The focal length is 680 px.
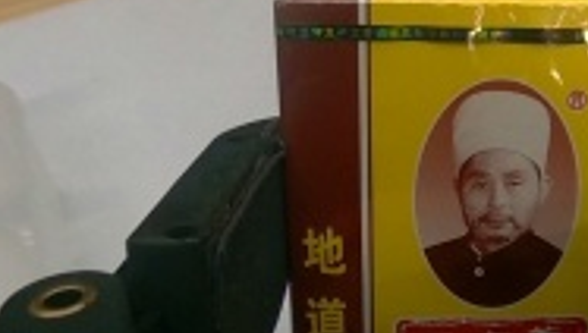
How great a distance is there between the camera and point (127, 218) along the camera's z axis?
0.919ft

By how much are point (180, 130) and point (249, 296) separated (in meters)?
0.232

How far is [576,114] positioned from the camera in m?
0.081

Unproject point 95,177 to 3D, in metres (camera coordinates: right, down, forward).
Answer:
(-0.078, 0.004, 0.296)

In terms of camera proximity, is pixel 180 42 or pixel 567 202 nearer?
pixel 567 202

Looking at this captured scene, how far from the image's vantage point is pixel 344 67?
84mm

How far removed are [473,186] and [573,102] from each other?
0.017 m

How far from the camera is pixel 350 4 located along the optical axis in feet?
0.269

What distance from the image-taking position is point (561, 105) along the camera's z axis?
0.265ft

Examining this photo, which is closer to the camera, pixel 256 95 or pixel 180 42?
pixel 256 95

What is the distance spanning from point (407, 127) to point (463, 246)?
0.018 m

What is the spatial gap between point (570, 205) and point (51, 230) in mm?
206

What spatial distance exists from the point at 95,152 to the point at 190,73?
0.182 feet

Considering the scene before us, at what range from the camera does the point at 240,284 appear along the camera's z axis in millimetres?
77

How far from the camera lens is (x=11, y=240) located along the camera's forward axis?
0.801 feet

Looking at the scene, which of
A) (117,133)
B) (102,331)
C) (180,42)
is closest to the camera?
(102,331)

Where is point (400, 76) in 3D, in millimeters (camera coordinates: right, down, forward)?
(13, -11, 83)

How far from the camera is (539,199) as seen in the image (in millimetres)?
85

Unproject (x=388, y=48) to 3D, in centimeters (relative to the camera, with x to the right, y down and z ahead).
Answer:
(1.2, -1.4, 8.3)

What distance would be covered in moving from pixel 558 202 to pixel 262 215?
1.48 inches

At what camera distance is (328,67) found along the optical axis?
0.278 feet

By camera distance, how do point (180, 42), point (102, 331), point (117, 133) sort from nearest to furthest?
1. point (102, 331)
2. point (117, 133)
3. point (180, 42)
